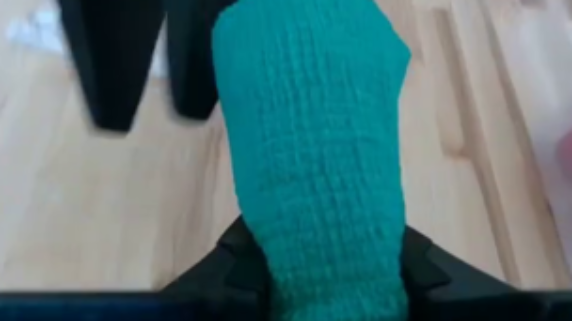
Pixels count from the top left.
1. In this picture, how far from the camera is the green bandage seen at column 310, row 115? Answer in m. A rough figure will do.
About 0.07 m
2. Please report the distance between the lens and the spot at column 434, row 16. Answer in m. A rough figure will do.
About 0.41 m
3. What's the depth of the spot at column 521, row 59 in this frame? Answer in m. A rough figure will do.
About 0.40 m
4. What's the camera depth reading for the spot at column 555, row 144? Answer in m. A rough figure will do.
About 0.34 m
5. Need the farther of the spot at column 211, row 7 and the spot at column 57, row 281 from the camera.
The spot at column 57, row 281
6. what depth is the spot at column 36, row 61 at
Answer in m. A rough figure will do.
About 0.31 m
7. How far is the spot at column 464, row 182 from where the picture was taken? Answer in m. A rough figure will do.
About 0.32 m
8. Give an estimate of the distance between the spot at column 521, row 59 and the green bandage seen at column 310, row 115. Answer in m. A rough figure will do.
About 0.41 m
